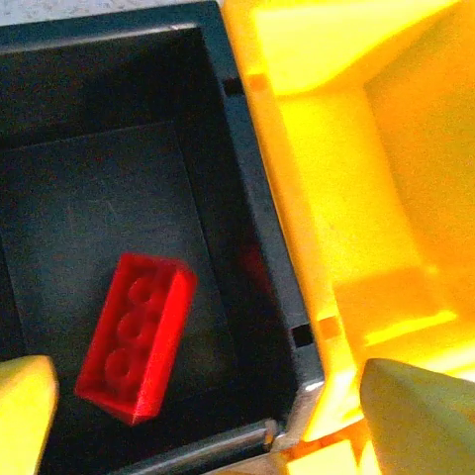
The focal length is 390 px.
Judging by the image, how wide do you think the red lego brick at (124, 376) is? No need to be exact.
I'd say 35 mm.
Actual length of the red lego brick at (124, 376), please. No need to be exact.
Roughly 65 mm.
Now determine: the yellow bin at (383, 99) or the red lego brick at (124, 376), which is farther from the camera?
The yellow bin, it's more distant.
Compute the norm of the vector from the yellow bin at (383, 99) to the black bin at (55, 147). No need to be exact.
Somewhere around 184 mm.
